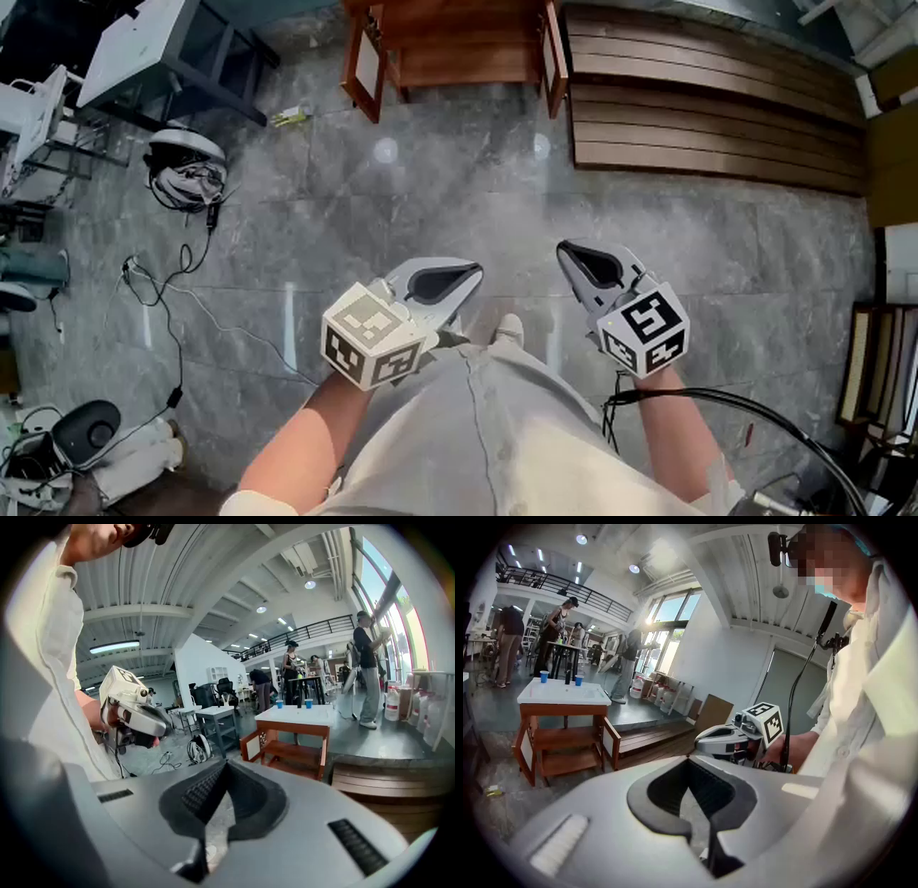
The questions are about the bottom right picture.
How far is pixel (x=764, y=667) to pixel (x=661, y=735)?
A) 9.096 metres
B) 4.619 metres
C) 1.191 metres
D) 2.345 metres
D) 2.345 metres
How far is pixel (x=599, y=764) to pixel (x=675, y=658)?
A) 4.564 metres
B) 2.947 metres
B) 2.947 metres
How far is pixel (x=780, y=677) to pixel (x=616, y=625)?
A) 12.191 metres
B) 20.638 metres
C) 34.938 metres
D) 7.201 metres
D) 7.201 metres
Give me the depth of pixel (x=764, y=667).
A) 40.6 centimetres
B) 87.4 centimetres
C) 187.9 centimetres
C) 187.9 centimetres
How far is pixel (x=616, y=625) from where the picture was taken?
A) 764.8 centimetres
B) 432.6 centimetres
B) 432.6 centimetres
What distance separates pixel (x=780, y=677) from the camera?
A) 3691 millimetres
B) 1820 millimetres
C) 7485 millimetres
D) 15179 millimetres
B) 1820 millimetres
